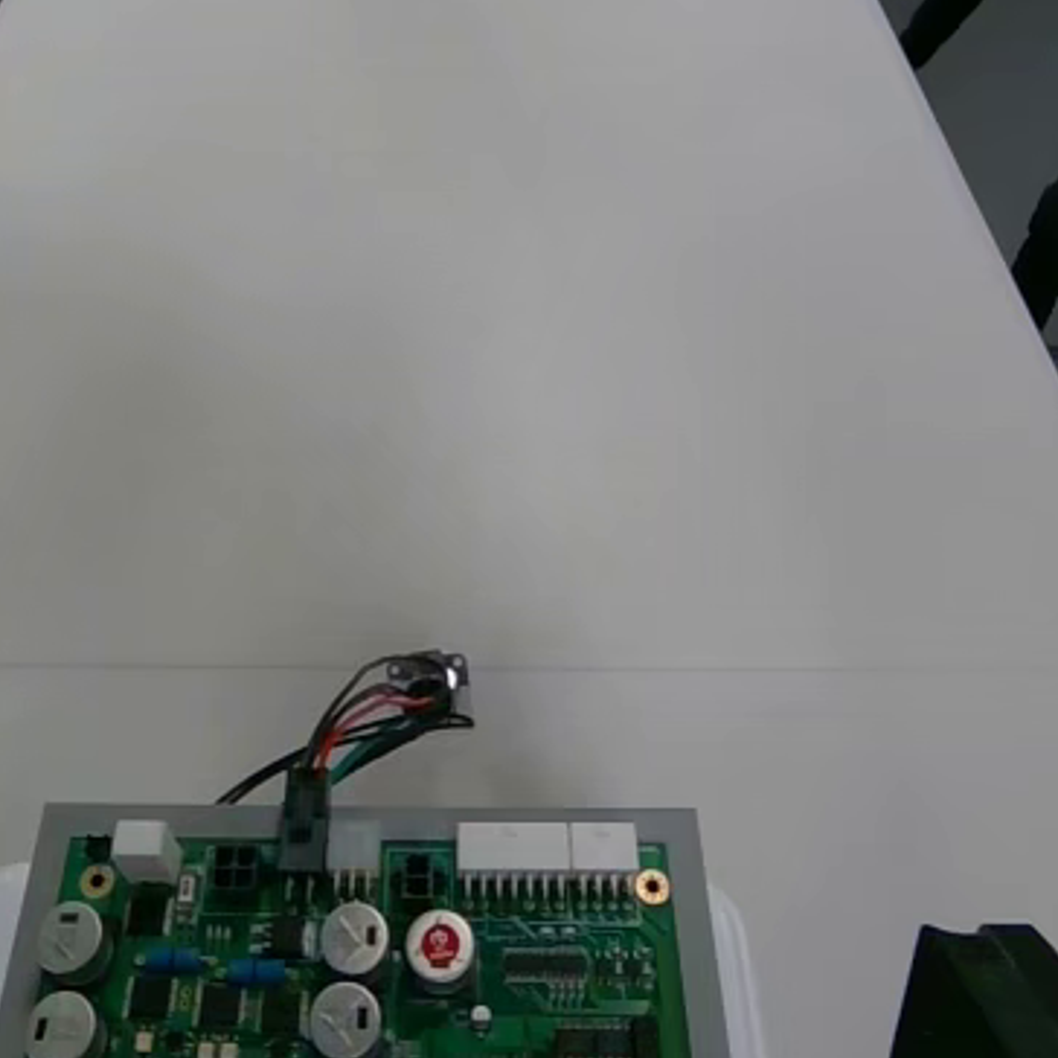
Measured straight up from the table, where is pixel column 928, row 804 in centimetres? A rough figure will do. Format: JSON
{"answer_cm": 0}

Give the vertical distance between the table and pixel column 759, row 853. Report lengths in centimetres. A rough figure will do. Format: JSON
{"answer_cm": 0}

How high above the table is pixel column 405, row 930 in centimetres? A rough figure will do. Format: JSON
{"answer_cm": 15}

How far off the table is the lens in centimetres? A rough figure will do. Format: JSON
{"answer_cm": 48}

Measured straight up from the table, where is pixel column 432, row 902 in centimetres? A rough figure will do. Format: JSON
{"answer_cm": 15}

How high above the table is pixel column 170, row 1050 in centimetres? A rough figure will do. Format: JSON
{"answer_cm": 15}

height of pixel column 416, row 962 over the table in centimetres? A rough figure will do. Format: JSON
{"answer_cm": 16}

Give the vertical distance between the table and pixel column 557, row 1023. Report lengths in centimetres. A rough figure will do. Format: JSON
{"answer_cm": 15}

